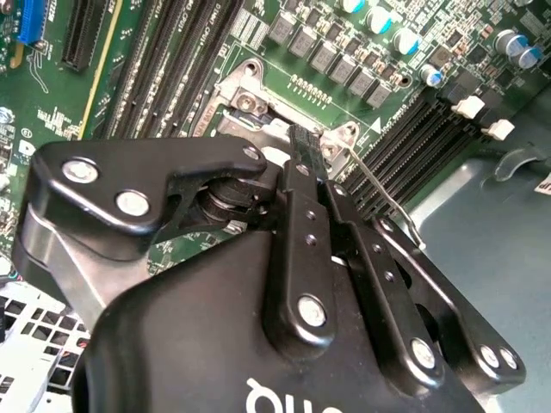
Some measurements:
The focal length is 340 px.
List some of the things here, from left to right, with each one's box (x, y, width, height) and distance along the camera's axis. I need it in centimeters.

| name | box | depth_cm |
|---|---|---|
| green motherboard | [0, 0, 551, 255] | 15.6 |
| blue connector | [18, 0, 28, 46] | 13.5 |
| black expansion slot | [62, 0, 46, 72] | 13.4 |
| black expansion slot | [100, 0, 63, 139] | 14.4 |
| black expansion slot | [118, 0, 83, 139] | 15.4 |
| black expansion slot | [139, 0, 77, 138] | 14.0 |
| black expansion slot | [168, 0, 77, 137] | 15.5 |
| black expansion slot | [344, 90, 138, 129] | 17.1 |
| black RAM slot | [344, 97, 86, 96] | 16.3 |
| black RAM slot | [354, 111, 91, 95] | 17.1 |
| black RAM slot | [360, 123, 104, 93] | 17.8 |
| cylindrical capacitor | [366, 6, 26, 28] | 13.6 |
| black RAM slot | [375, 138, 98, 76] | 19.1 |
| cylindrical capacitor | [393, 28, 28, 27] | 14.0 |
| cylindrical capacitor | [419, 64, 24, 24] | 14.8 |
| white connector | [451, 96, 34, 24] | 14.6 |
| white connector | [481, 119, 34, 22] | 15.2 |
| cylindrical capacitor | [494, 30, 35, 28] | 13.9 |
| cylindrical capacitor | [510, 46, 33, 24] | 14.2 |

